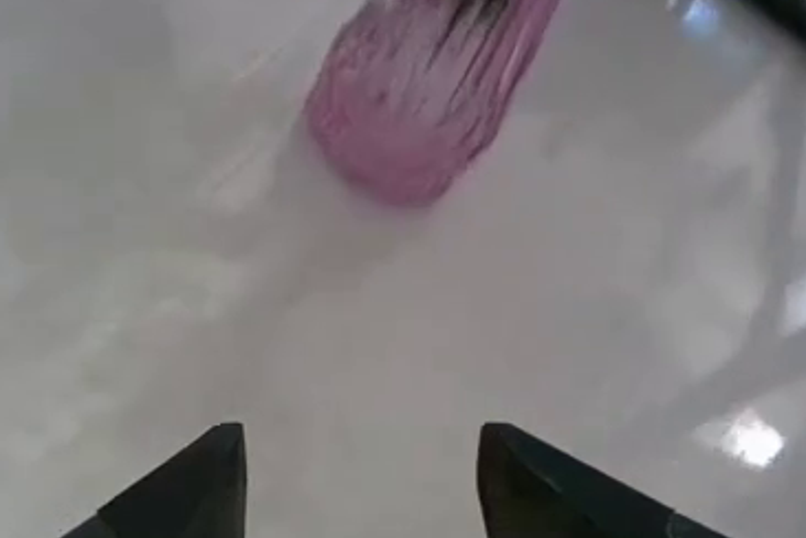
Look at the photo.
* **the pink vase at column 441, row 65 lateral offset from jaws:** 3.7 centimeters to the right
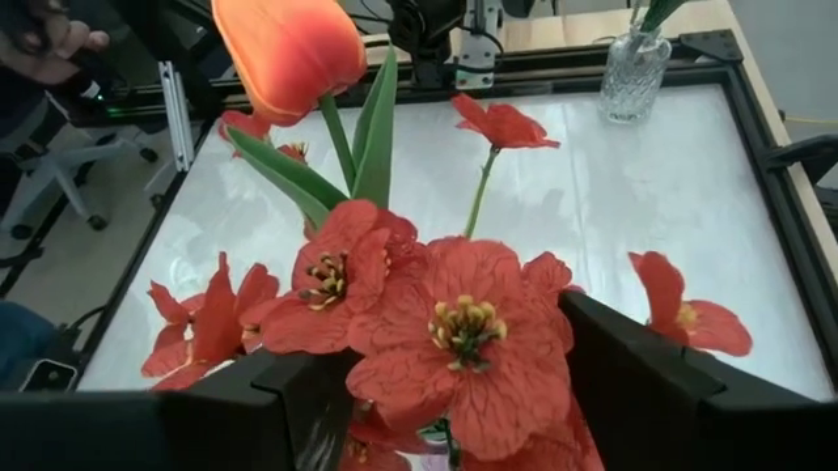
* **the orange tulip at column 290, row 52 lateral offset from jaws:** 4.5 centimeters to the left
